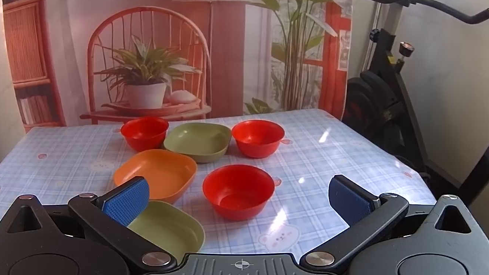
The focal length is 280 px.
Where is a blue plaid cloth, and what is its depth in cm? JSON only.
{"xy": [54, 164], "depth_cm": 55.0}
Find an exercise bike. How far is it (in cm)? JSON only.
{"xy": [378, 110], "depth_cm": 94.2}
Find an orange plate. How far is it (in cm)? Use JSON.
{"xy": [169, 172], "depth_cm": 54.2}
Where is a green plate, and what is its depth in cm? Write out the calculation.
Position in the image: (205, 142)
Edges: (164, 140), (228, 144)
Size in pixels = sqrt((228 - 164)^2 + (144 - 140)^2) = 64 px
True size: about 14.7 cm
Distance = focal length * true size / size in pixels = 280 * 14.7 / 64 = 64.3 cm
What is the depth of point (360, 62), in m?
1.208
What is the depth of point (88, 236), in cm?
7.0
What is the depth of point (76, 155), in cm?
59.4
